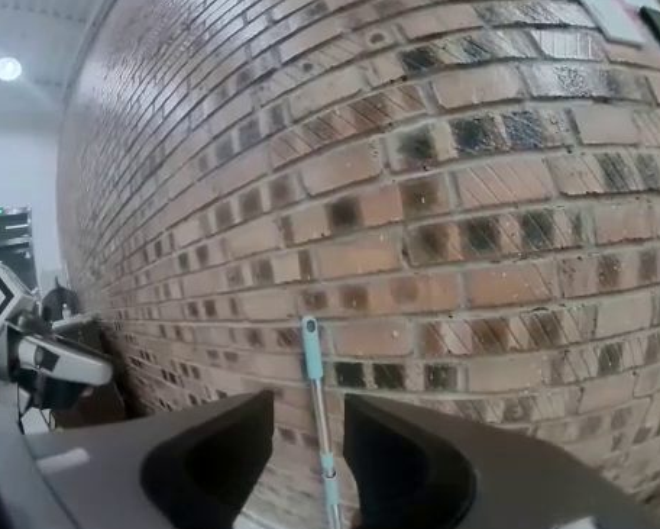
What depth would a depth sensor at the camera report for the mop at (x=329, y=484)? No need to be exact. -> 15 in
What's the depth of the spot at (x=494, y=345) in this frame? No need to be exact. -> 9 in
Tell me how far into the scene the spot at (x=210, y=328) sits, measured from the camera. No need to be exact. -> 18 in
